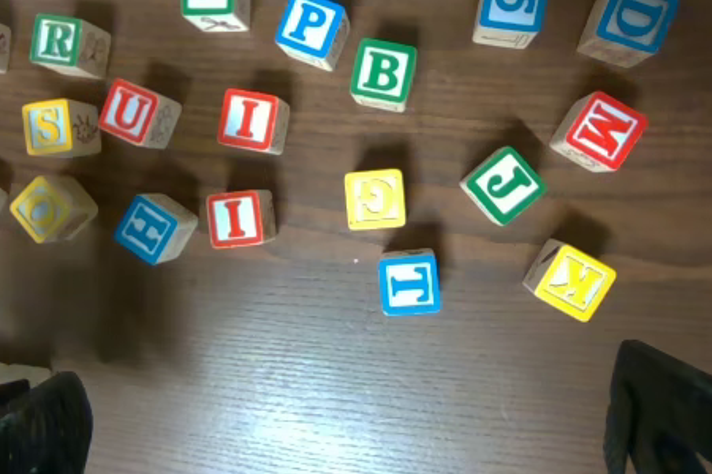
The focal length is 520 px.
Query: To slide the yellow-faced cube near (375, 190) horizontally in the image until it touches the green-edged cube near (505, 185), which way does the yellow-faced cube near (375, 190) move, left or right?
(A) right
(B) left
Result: (A)
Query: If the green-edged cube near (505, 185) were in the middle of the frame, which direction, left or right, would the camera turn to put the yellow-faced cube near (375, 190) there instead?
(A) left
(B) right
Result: (A)
